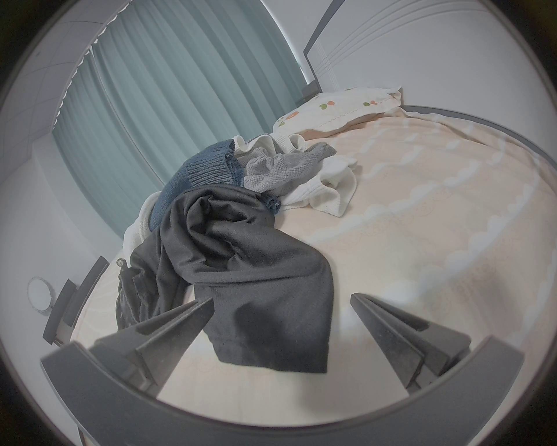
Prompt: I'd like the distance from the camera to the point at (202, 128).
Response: 1128 millimeters.

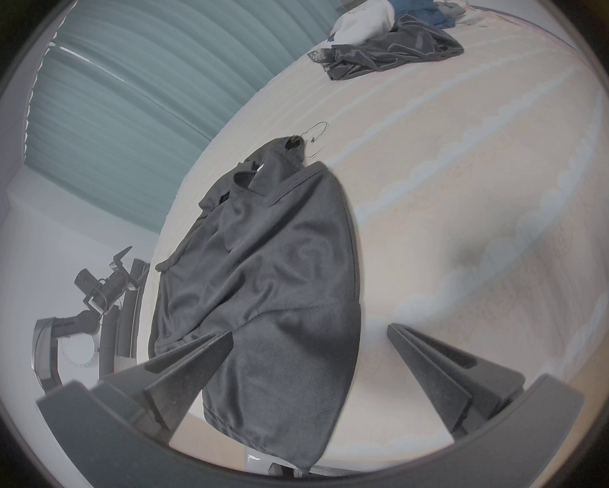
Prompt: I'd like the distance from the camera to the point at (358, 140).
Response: 151 millimeters.

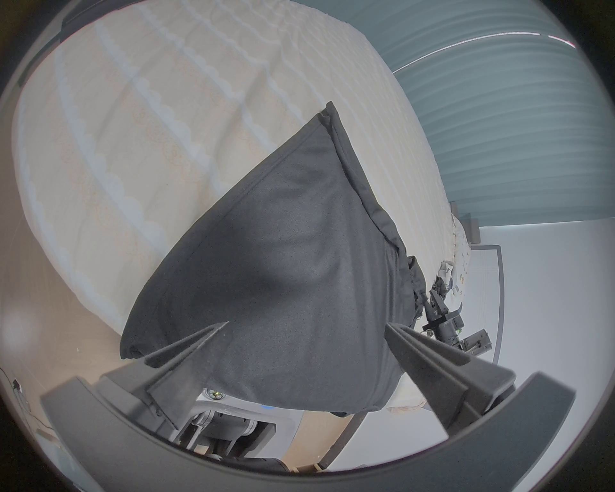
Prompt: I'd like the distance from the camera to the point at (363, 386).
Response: 268 millimeters.

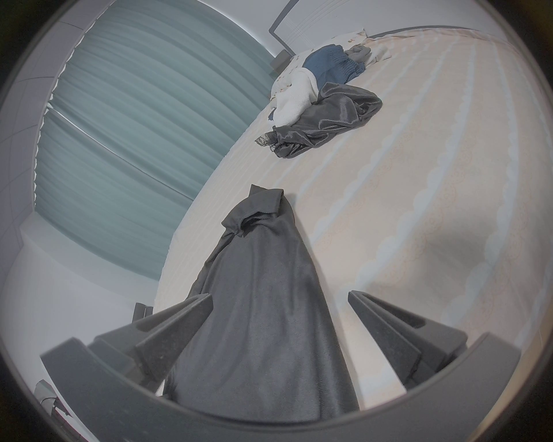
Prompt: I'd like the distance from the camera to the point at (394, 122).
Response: 152 millimeters.

